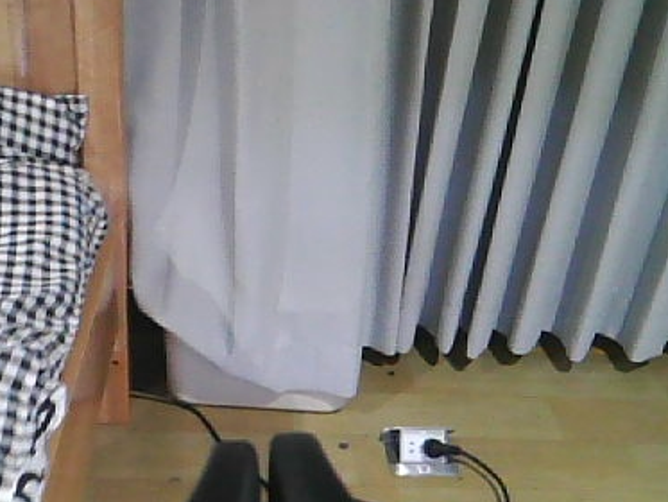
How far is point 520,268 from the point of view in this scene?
174.9cm

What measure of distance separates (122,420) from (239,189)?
487 mm

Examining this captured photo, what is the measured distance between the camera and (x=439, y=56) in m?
1.507

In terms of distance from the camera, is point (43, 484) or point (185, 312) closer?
point (43, 484)

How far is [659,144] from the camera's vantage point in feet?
5.333

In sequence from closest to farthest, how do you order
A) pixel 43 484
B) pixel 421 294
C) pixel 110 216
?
pixel 43 484
pixel 110 216
pixel 421 294

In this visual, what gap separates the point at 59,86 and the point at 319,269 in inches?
20.09

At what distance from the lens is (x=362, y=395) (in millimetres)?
1700

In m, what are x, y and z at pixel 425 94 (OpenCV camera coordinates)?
(0.154, -0.266, 1.539)

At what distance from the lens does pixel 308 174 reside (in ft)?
4.693

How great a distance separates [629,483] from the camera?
1.563m

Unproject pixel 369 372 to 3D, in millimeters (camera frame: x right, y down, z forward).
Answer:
(71, 241, 1769)

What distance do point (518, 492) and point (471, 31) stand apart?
765 mm

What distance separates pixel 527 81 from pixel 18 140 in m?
0.826

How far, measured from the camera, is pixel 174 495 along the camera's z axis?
1.405 m

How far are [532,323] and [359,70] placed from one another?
2.228ft

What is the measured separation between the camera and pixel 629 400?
177.9 cm

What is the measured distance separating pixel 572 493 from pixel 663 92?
2.267ft

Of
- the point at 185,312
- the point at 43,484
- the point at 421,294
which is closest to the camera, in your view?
the point at 43,484

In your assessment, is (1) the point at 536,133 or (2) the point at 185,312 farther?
(1) the point at 536,133

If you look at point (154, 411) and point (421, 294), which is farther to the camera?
point (421, 294)

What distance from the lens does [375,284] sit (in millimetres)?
1674

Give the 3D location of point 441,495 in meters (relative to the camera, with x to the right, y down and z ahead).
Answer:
(0.177, 0.406, 1.483)
